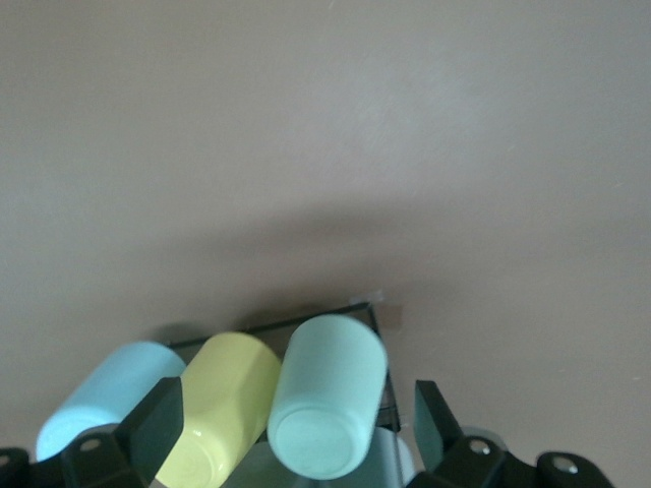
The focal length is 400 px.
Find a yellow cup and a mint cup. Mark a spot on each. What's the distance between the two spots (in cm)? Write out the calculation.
Yellow cup: at (228, 407), depth ≈ 23.6 cm
Mint cup: at (326, 391), depth ≈ 21.4 cm
Gap across the image ≈ 6.1 cm
Depth gap = 23.6 - 21.4 = 2.2 cm
Distance = sqrt(gap across the image^2 + depth gap^2) = sqrt(6.1^2 + 2.2^2) = 6.5 cm
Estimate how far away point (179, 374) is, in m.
0.297
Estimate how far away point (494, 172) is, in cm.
33.6
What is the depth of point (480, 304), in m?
0.359
